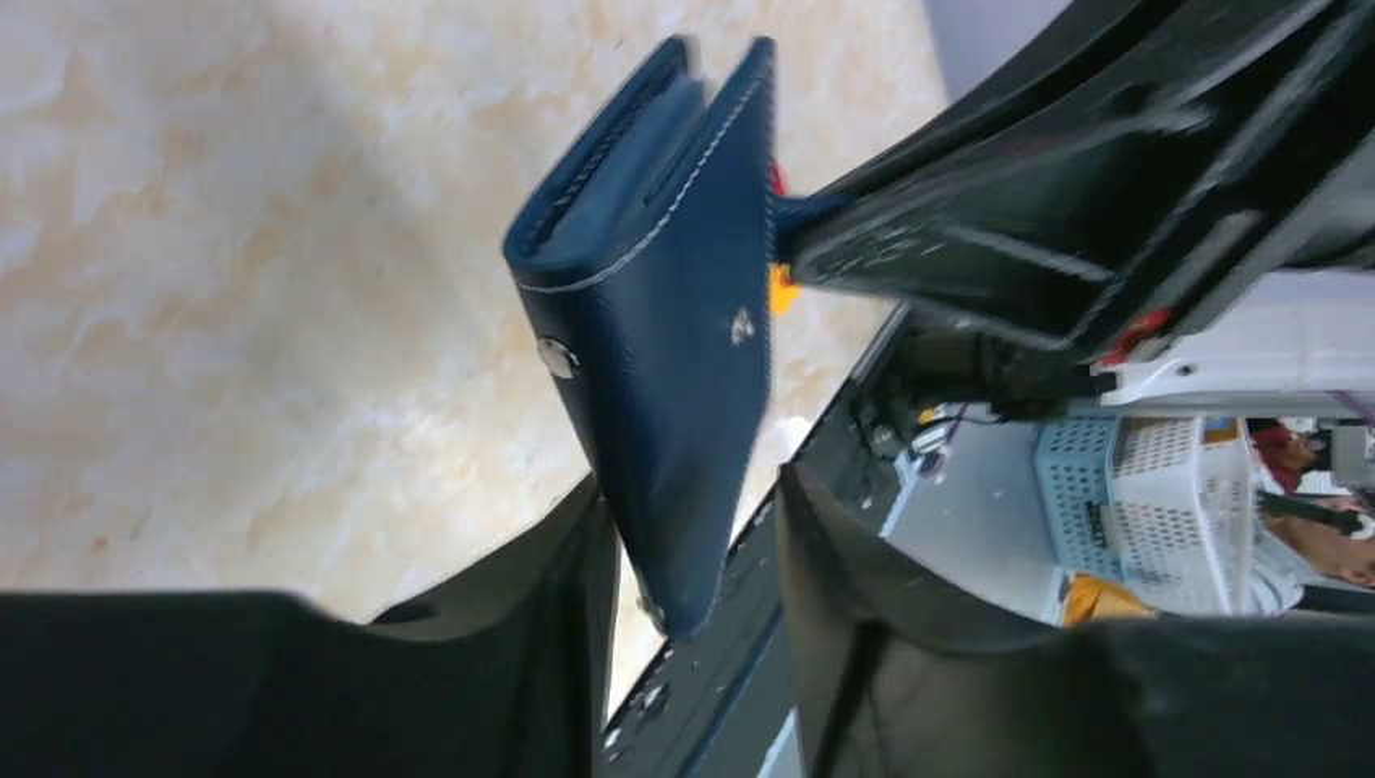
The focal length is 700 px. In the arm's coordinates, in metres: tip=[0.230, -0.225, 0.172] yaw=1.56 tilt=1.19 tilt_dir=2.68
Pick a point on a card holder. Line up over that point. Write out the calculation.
Card holder: at (638, 247)
Where the gripper would land: (699, 480)
Offset right in the image ≈ -0.050 m
Offset up in the image ≈ 0.030 m
Image right, in the arm's axes = (cos(yaw), sin(yaw)) = (cos(1.56), sin(1.56)) = (0.011, 1.000)
Image up, in the arm's axes = (-sin(yaw), cos(yaw)) = (-1.000, 0.011)
Move = offset right × image right + offset up × image up = -0.050 × (0.011, 1.000) + 0.030 × (-1.000, 0.011) = (-0.031, -0.050) m
Target = tip + move = (0.230, -0.225) + (-0.031, -0.050) = (0.199, -0.275) m
Length of the move = √((-0.031)² + (-0.050)²) = 0.059 m
Lined up before moving (within 0.02 m)? 0.059 ≥ 0.02, so no
